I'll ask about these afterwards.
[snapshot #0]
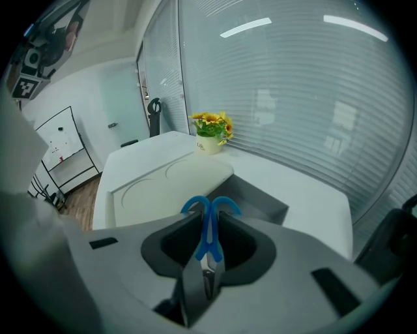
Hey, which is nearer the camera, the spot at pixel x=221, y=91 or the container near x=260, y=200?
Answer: The container near x=260, y=200
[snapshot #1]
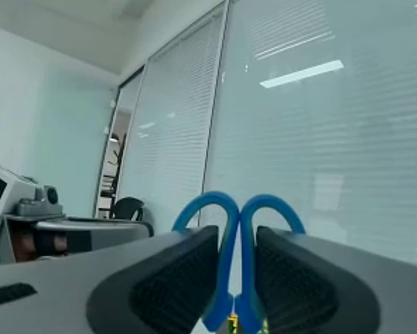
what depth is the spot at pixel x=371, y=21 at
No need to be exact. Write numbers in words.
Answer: Four hundred twenty-two millimetres
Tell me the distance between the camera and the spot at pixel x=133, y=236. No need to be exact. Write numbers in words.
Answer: One hundred ninety-nine millimetres
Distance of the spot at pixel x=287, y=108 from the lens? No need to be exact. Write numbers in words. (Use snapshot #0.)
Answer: Two hundred fifty-five millimetres
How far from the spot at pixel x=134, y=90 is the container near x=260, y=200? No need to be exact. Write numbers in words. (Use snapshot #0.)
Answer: Two thousand six hundred thirty-five millimetres
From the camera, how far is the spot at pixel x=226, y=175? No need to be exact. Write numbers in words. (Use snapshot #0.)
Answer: One hundred eighty-six millimetres
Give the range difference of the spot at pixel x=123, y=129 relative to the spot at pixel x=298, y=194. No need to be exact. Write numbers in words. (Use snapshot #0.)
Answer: One thousand four hundred twenty-seven millimetres
